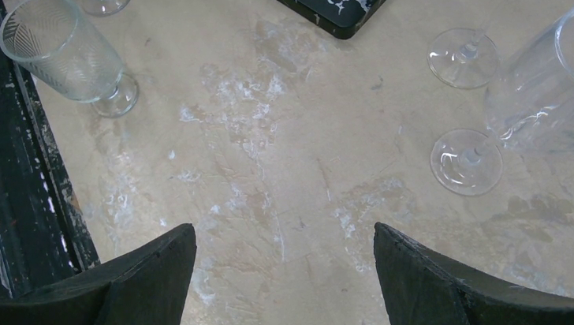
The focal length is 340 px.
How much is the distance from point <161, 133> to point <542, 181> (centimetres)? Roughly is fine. 38
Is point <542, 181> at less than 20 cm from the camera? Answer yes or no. no
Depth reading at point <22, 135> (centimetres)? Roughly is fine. 39
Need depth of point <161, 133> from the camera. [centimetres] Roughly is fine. 37
